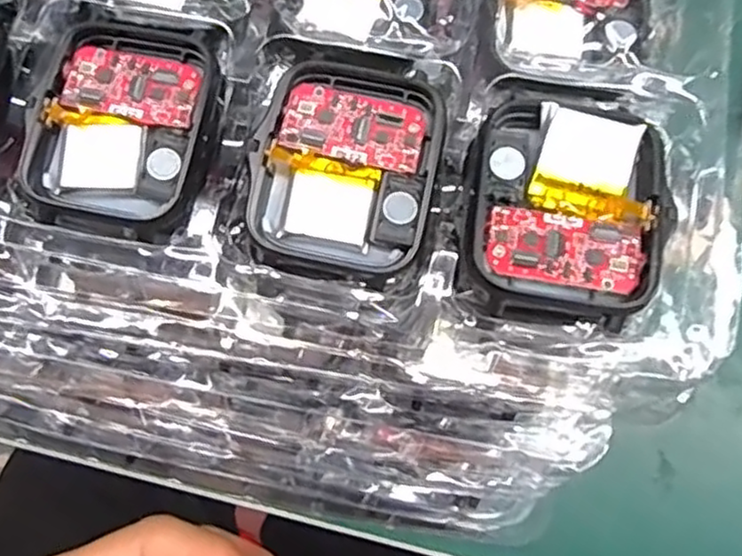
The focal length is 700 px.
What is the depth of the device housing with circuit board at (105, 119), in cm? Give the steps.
Endpoints: (117, 24), (117, 237)
Physical span ≈ 4.7 cm
Span in the image = 237 - 24 = 213 px
Depth = focal length * physical span / span in the image = 700 * 4.7 / 213 = 15.4 cm
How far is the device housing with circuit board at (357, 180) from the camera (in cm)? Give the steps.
Endpoints: (368, 68), (324, 271)
Physical span ≈ 4.5 cm
Span in the image = sqrt((368 - 324)^2 + (271 - 68)^2) = 208 px
Depth = focal length * physical span / span in the image = 700 * 4.5 / 208 = 15.1 cm
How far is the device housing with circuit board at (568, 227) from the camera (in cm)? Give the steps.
Endpoints: (563, 96), (563, 322)
Physical span ≈ 4.7 cm
Span in the image = 322 - 96 = 226 px
Depth = focal length * physical span / span in the image = 700 * 4.7 / 226 = 14.6 cm
